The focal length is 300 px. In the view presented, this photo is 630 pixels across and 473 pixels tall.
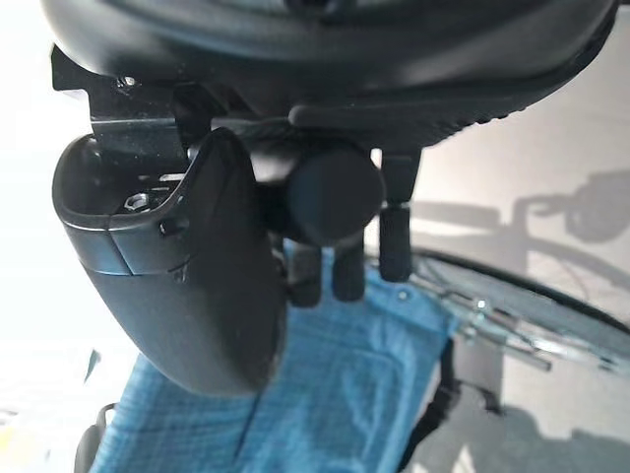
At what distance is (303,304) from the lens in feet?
0.422

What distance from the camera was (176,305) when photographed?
0.218ft

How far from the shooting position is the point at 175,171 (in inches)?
2.44

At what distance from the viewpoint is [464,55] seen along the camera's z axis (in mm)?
53

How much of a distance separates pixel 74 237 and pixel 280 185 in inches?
1.72

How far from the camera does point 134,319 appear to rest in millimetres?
71

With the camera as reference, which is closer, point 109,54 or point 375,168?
point 109,54

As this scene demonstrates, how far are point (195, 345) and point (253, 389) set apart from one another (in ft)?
0.087

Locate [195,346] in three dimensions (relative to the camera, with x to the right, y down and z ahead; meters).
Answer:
(-0.030, 0.025, 0.074)

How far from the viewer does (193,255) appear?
61 mm

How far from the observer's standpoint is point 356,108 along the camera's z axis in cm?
6.0

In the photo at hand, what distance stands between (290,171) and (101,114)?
0.124 ft

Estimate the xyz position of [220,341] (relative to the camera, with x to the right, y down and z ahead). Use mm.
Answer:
(-23, 24, 74)

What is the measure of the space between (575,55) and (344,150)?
0.049 m

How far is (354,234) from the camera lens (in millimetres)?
82

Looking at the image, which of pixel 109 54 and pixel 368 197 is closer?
pixel 109 54

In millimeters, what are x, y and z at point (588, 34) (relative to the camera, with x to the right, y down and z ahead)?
(53, -41, 56)

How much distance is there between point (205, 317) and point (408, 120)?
0.213 feet

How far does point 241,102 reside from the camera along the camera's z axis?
69 millimetres

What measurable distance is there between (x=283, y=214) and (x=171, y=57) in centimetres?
3.7

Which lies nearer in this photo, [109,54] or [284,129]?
[109,54]
